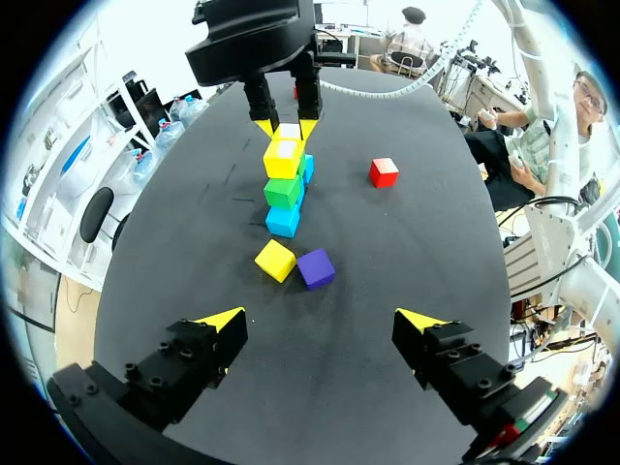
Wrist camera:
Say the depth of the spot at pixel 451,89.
The depth is 166.2 centimetres.
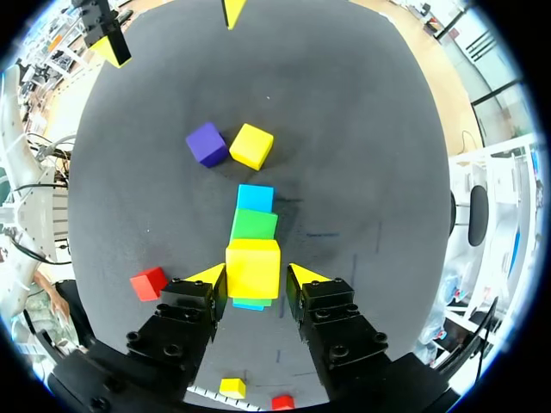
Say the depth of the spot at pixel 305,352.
The depth is 17.9 centimetres.
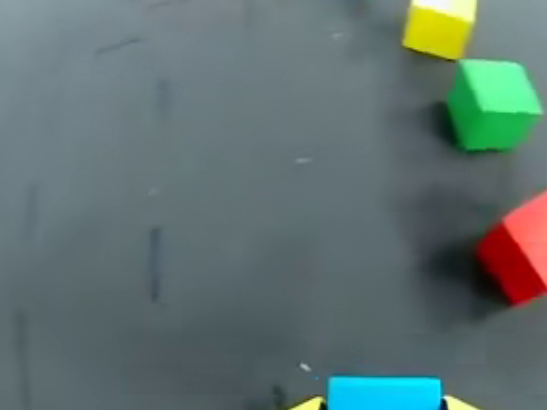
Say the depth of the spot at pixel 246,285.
The depth is 15.8 centimetres.
